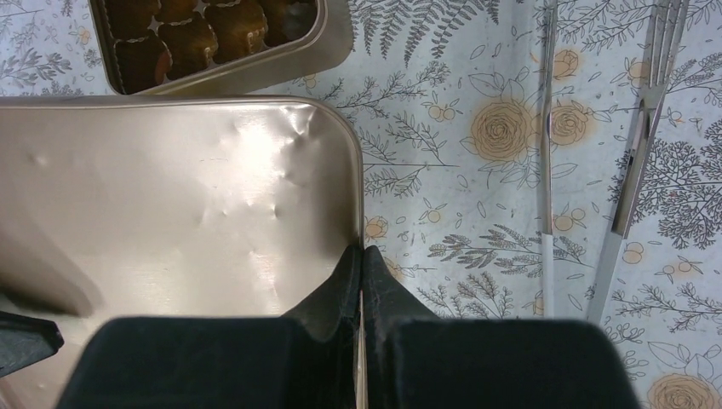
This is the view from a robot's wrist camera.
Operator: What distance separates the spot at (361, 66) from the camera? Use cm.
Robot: Roughly 28.1 cm
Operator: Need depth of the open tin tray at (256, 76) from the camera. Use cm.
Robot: Roughly 27.2 cm
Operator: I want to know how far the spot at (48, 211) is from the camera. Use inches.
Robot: Roughly 5.6 in
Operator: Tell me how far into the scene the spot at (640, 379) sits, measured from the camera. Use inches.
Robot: Roughly 9.9 in
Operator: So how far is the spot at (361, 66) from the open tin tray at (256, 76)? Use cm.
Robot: Roughly 7.9 cm
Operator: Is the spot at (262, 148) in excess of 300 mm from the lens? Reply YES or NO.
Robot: NO
